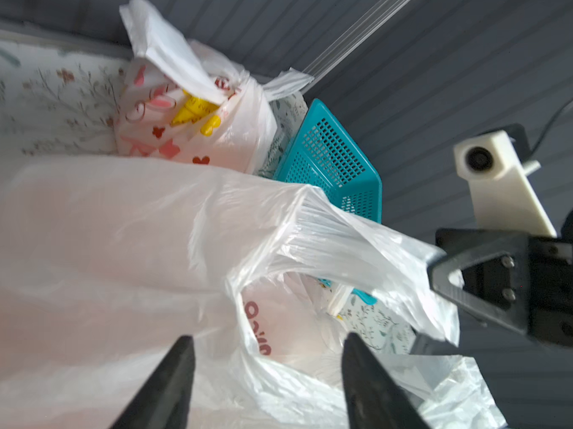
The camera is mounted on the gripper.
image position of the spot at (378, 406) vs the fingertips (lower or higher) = lower
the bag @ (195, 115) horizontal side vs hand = left
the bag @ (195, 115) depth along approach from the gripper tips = 290 millimeters
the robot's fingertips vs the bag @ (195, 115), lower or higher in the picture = lower
